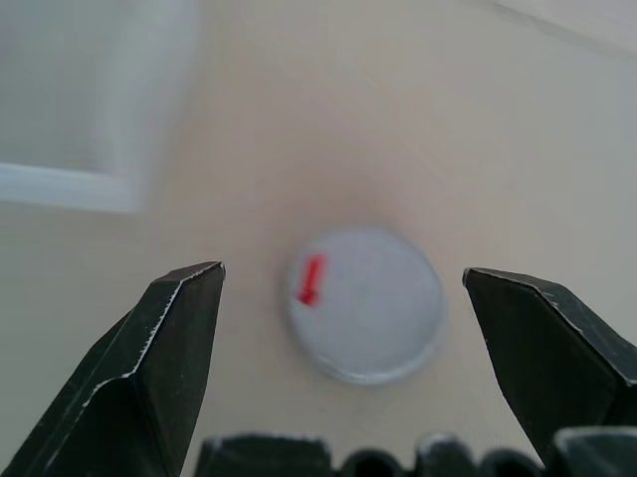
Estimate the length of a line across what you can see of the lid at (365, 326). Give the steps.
True size ≈ 5.8 cm
Endpoints: (365, 226), (365, 384)
Size in the image = 384 - 226 = 158 px
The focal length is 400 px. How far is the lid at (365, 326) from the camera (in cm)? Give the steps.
Distance = focal length * true size / size in the image = 400 * 5.8 / 158 = 14.7 cm
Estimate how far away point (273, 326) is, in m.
0.13
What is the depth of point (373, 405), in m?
0.12
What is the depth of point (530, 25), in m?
0.24
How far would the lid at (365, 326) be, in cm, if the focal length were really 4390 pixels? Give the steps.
Distance = focal length * true size / size in the image = 4390 * 5.8 / 158 = 161.2 cm
